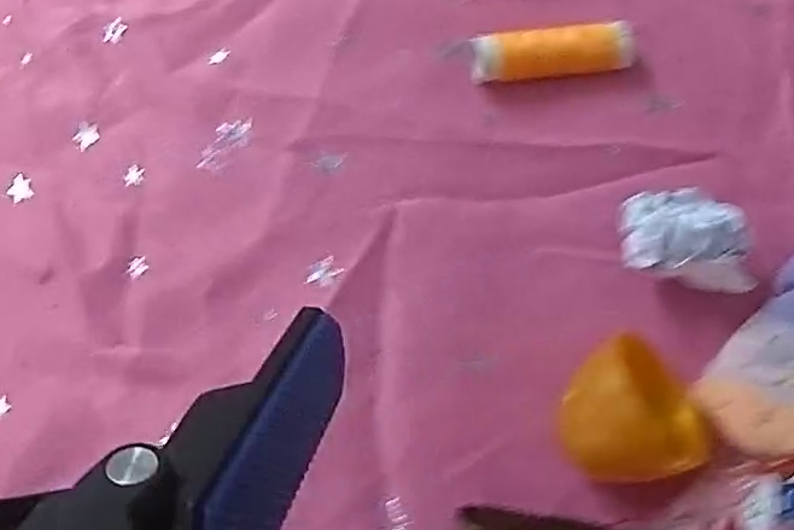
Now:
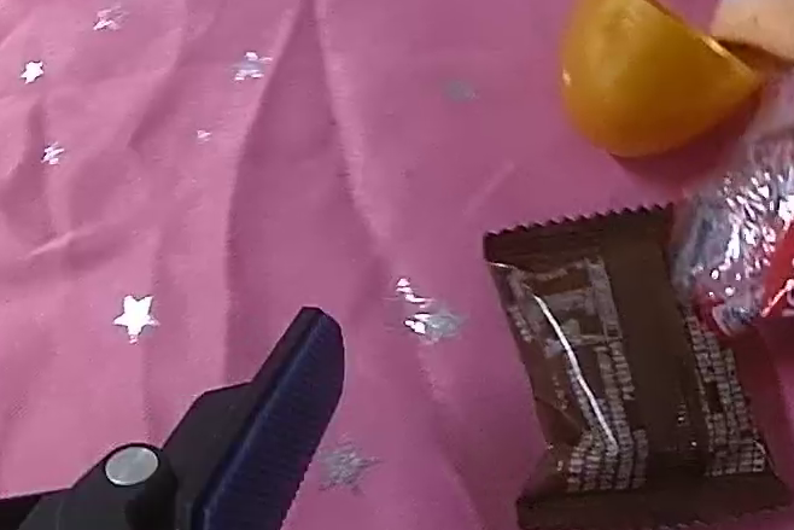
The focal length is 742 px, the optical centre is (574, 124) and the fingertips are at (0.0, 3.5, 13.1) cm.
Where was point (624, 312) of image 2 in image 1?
out of view
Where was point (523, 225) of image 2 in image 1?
[491, 505]
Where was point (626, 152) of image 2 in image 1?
[586, 473]
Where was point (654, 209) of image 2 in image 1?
[589, 526]
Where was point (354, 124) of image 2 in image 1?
[391, 362]
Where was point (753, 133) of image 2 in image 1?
[680, 505]
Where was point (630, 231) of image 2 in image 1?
out of view
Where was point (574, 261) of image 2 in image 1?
out of view
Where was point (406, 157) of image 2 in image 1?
[422, 408]
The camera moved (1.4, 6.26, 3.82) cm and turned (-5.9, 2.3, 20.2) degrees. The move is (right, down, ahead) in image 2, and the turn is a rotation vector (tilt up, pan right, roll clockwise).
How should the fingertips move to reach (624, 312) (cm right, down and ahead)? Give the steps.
Match in image 1: out of view, so can't triangulate
Estimated depth: about 13.0 cm
Right of the camera = (x - centre x) * depth / focal length = (624 - 574) * 13.0 / 742 = 0.9 cm
Down from the camera = (y - centre y) * depth / focal length = (312 - 124) * 13.0 / 742 = 3.3 cm
From the fingertips = (right, down, depth) - fingertips = (0.9, 3.3, 13.0) - (0.0, 3.5, 13.1) = (0.9, -0.2, -0.1) cm
Between the fingers? yes
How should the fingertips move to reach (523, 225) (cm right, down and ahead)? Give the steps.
Match in image 1: (491, 505)
Lens distortion: too large to triangulate
Estimated depth: about 14.0 cm
Right of the camera = (x - centre x) * depth / focal length = (523 - 574) * 14.0 / 742 = -1.0 cm
Down from the camera = (y - centre y) * depth / focal length = (225 - 124) * 14.0 / 742 = 1.9 cm
From the fingertips = (right, down, depth) - fingertips = (-1.0, 1.9, 14.0) - (0.0, 3.5, 13.1) = (-1.0, -1.6, 0.9) cm
Between the fingers? maybe
